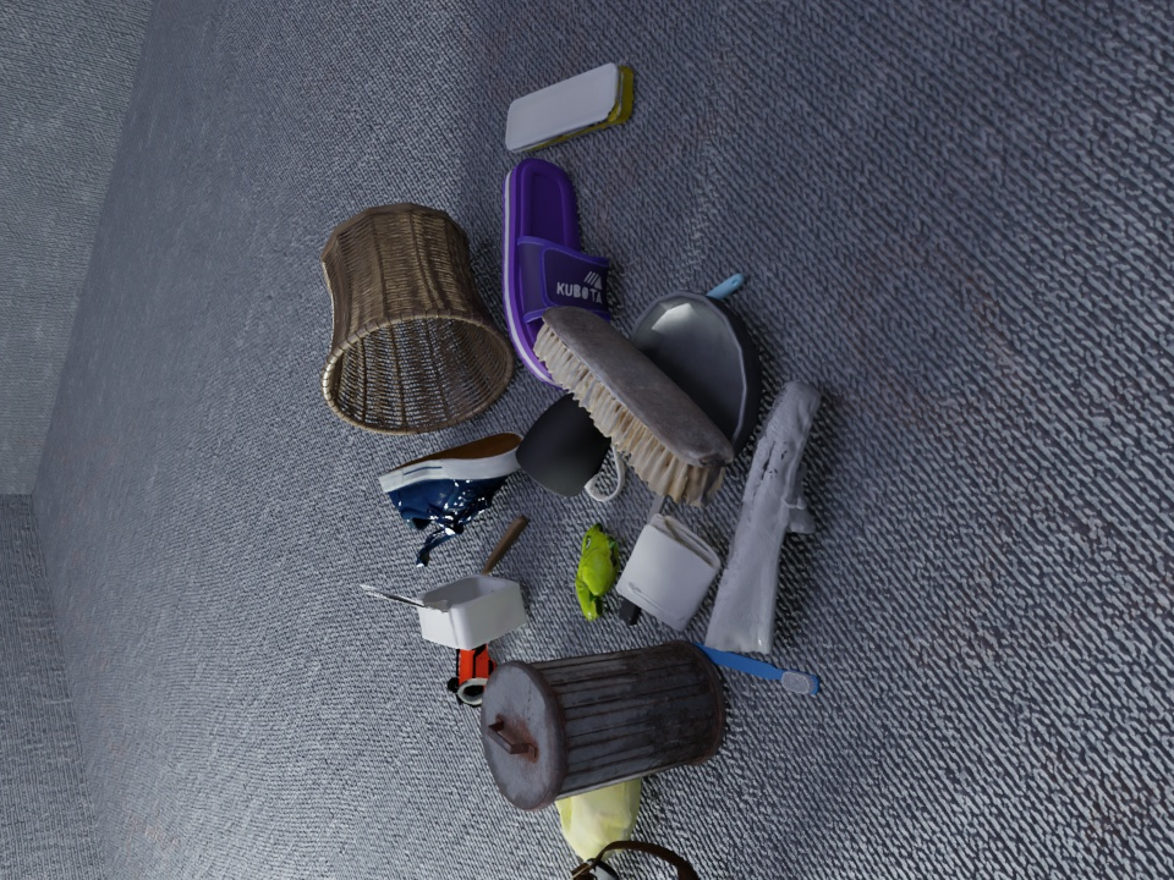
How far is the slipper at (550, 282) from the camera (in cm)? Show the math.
Edge pixels: (545, 160), (551, 384)
Physical size parallel to the image plane ≈ 24.1 cm
Size in the image = √((551 − 545)² + (384 − 160)²) = 224 px
Focal length ≈ 1120 px
Distance = focal length × physical size ÷ size in the image = 1120 × 24.1 ÷ 224 = 120.5 cm
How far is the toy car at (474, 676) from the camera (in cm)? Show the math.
Edge pixels: (483, 644), (462, 703)
Physical size parallel to the image plane ≈ 7.7 cm
Size in the image = √((483 − 462)² + (703 − 644)²) = 63 px
Distance = focal length × physical size ÷ size in the image = 1120 × 7.7 ÷ 63 = 136.9 cm
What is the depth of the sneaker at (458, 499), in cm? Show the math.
Edge pixels: (389, 499), (521, 439)
Physical size parallel to the image plane ≈ 17.7 cm
Size in the image = √((521 − 389)² + (499 − 439)²) = 145 px
Distance = focal length × physical size ÷ size in the image = 1120 × 17.7 ÷ 145 = 136.7 cm
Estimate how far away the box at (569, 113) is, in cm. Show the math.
Edge pixels: (505, 127), (634, 87)
Physical size parallel to the image plane ≈ 15.1 cm
Size in the image = √((634 − 505)² + (127 − 87)²) = 135 px
Distance = focal length × physical size ÷ size in the image = 1120 × 15.1 ÷ 135 = 125.3 cm
